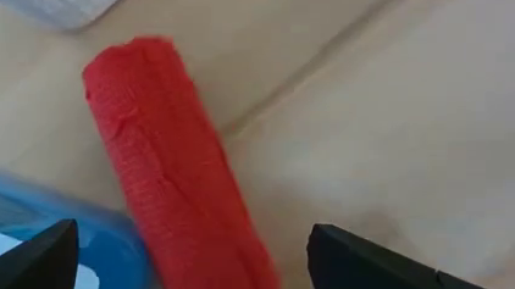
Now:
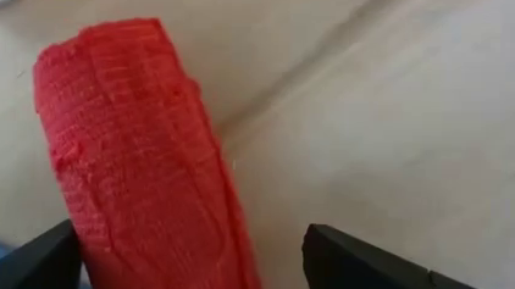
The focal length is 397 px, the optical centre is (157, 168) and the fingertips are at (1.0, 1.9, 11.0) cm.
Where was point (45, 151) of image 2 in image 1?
[98, 136]
